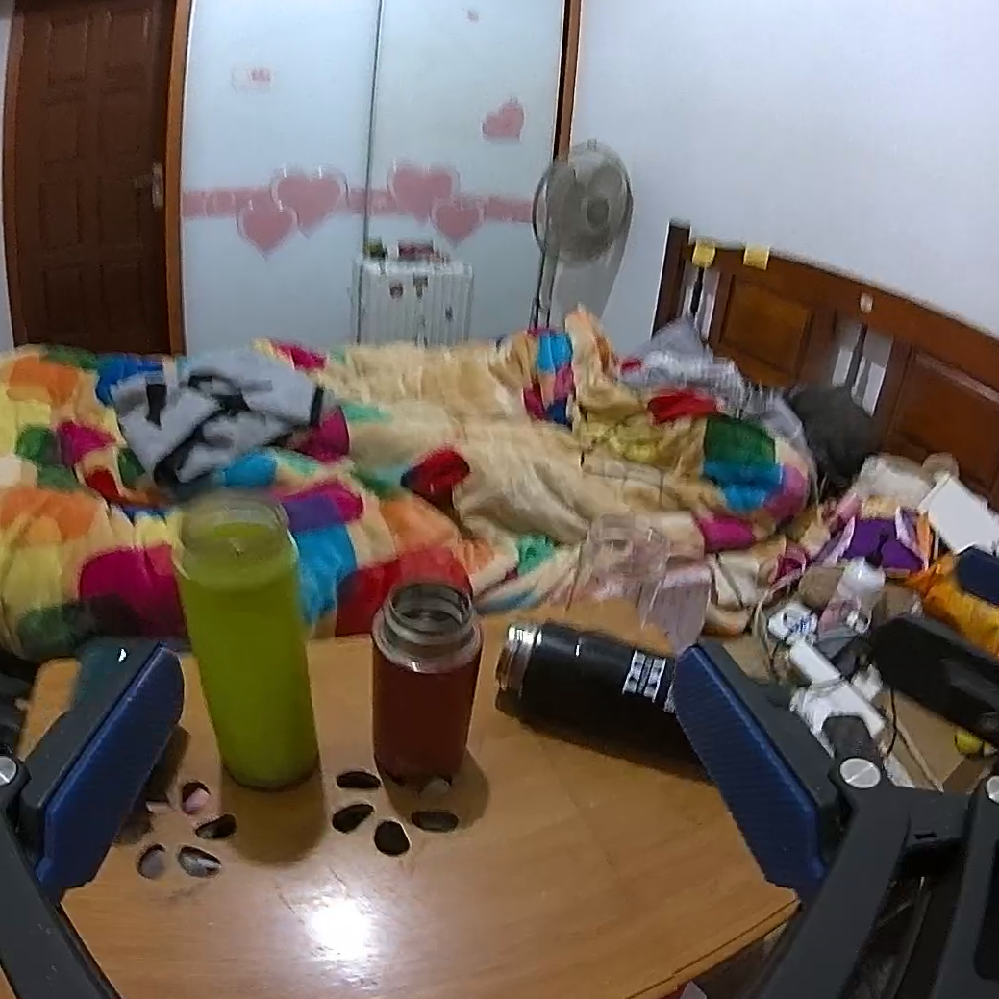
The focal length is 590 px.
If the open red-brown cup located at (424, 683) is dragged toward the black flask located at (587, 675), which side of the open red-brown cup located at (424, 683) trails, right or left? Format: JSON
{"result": "left"}

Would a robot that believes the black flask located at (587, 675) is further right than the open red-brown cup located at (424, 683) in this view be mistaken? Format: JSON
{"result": "no"}

